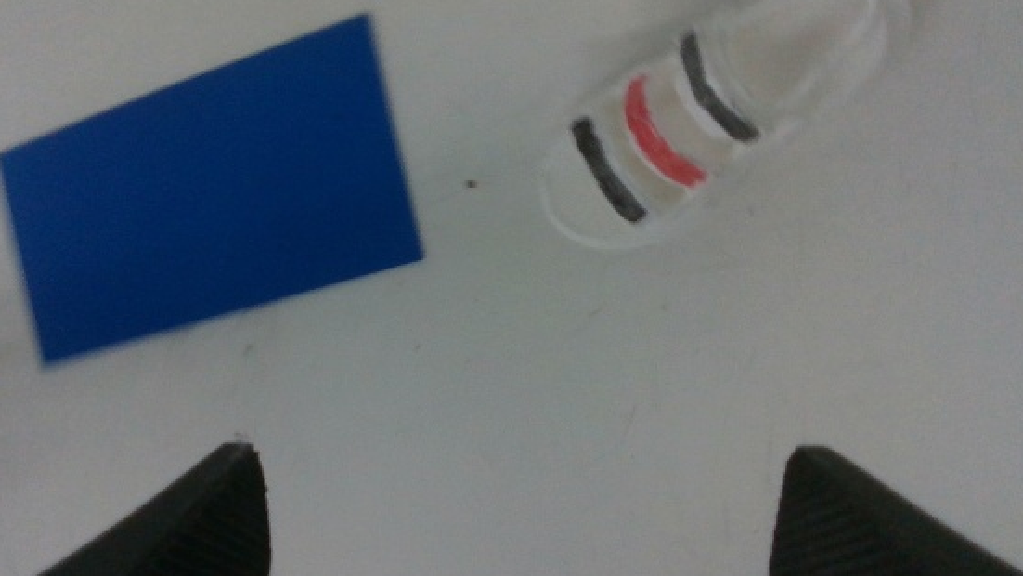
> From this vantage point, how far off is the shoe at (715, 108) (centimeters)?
24.6 centimeters.
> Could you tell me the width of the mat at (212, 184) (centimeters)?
10.0 centimeters.
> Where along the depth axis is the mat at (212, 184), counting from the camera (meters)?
0.357 meters.
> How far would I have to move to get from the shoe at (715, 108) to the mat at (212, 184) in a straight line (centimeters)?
21.1 centimeters.
